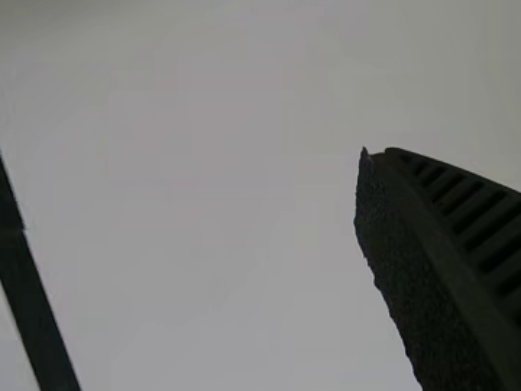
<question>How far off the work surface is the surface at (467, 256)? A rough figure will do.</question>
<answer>204 mm</answer>
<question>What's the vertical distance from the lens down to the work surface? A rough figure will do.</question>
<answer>281 mm</answer>
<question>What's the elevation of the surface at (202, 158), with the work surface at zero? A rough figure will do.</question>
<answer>0 mm</answer>
